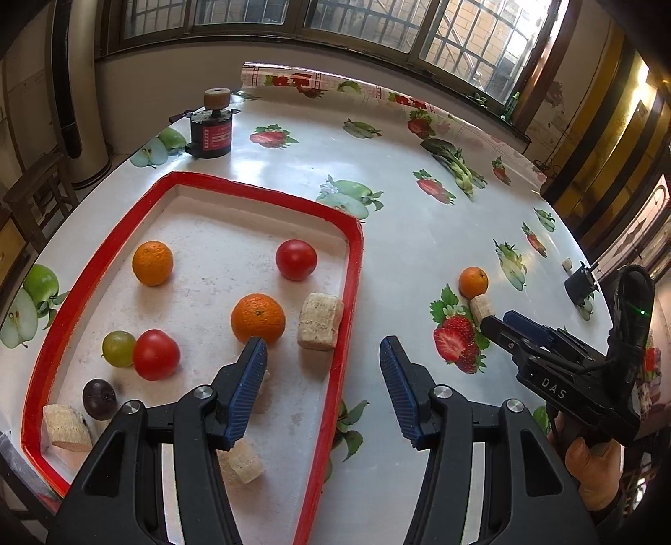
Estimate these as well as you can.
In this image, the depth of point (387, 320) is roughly 0.214 m.
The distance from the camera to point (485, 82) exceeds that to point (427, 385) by 0.870 m.
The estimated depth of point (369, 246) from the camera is 0.260 m.
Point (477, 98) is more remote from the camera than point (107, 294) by 0.776 m.
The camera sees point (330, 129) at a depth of 0.418 m.
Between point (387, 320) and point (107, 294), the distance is 0.242 m.
